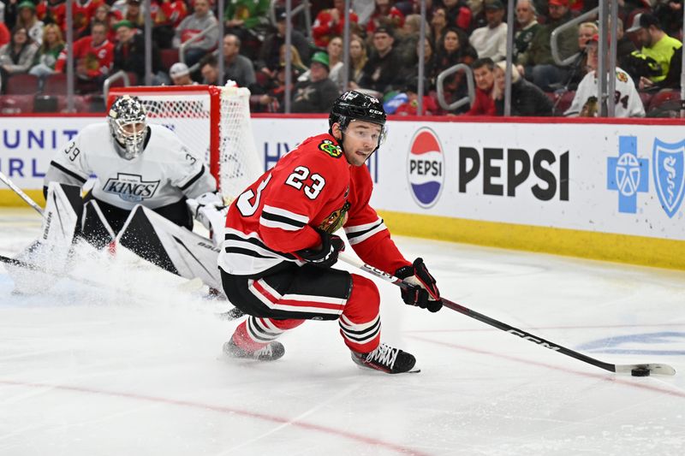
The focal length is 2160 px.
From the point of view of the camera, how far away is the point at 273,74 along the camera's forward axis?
51.8ft

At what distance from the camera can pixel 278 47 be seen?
51.9ft

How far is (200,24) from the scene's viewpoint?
16.5m

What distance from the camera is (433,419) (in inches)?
210

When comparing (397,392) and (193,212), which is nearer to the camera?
(397,392)

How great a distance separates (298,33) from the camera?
15.5 metres

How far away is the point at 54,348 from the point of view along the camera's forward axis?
23.3 ft

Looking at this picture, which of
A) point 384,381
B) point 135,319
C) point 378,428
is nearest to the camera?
point 378,428

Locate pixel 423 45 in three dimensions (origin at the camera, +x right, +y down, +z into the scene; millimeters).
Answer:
(517, -1164, 13781)

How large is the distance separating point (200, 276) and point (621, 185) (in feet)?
10.2

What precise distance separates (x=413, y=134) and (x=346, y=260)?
730 cm

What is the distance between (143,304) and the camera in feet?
28.6

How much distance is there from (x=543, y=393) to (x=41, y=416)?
56.0 inches

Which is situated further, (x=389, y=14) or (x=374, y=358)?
(x=389, y=14)

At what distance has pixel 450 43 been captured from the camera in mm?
13477

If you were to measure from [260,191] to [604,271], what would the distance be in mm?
5027

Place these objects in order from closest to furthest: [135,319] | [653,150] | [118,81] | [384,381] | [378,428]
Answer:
[378,428] < [384,381] < [135,319] < [653,150] < [118,81]

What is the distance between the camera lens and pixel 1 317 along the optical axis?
819cm

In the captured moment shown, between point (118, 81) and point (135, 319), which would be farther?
point (118, 81)

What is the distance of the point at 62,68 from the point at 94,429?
11872 millimetres

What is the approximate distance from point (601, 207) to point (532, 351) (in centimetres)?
446

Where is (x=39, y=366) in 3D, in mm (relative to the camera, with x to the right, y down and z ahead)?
(-915, 419, 6527)

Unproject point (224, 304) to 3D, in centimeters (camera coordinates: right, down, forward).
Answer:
(-48, 31, 877)
